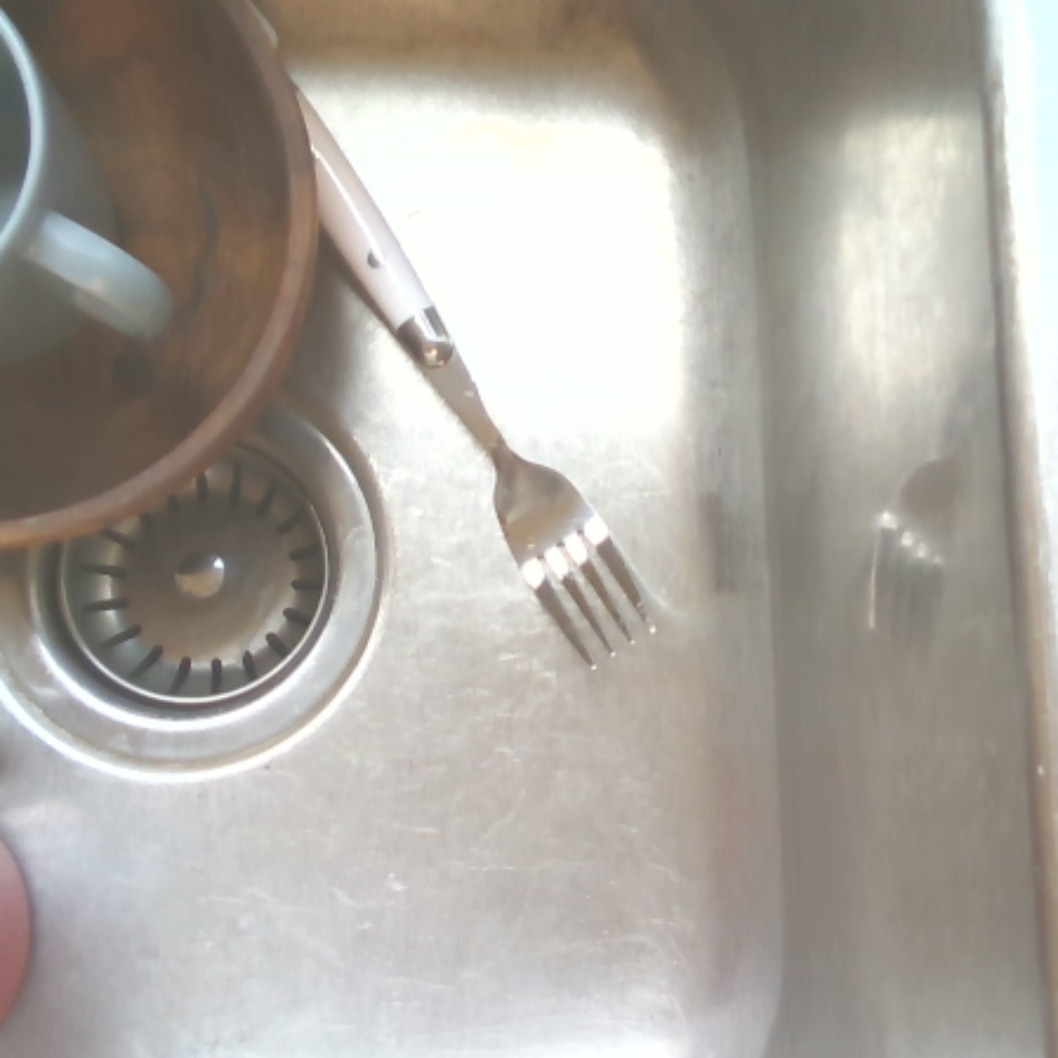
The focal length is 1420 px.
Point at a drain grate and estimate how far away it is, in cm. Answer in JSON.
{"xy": [194, 602], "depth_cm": 42.6}
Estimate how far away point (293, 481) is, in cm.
42.2
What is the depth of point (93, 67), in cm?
40.8
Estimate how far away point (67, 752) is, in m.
0.41
